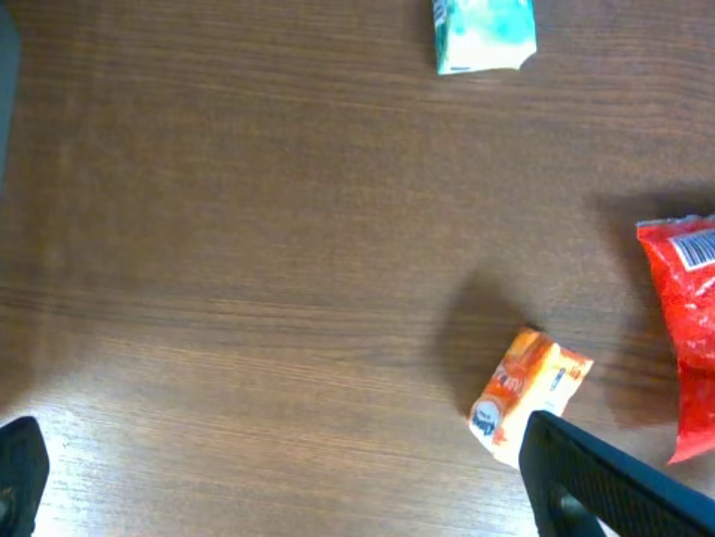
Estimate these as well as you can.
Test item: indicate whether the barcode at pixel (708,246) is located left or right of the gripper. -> right
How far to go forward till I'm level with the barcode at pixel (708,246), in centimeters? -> 18
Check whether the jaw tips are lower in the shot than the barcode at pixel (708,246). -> yes
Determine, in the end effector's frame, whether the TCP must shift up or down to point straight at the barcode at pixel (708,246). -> down
